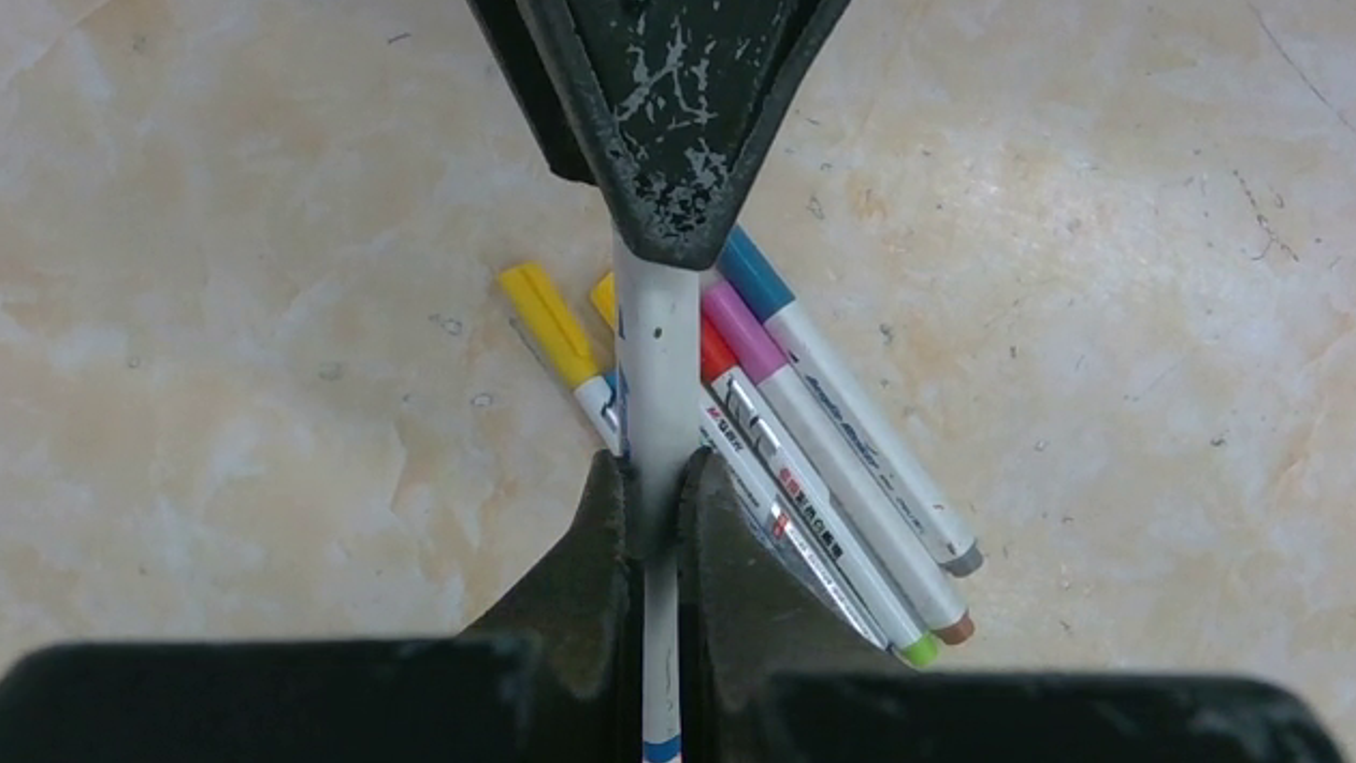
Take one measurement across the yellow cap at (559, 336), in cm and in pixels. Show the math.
Actual span: about 3.9 cm
Endpoints: (514, 267), (589, 380)
Span in the image = sqrt((589 - 514)^2 + (380 - 267)^2) = 136 px
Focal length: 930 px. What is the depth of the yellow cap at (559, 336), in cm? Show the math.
Distance from the camera = focal length * actual span / span in the image = 930 * 3.9 / 136 = 26.7 cm
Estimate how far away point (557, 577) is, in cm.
9.4
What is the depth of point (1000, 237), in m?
0.276
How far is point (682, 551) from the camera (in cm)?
10.3
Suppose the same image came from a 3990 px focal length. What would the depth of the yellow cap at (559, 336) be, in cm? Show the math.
Distance from the camera = focal length * actual span / span in the image = 3990 * 3.9 / 136 = 114.4 cm
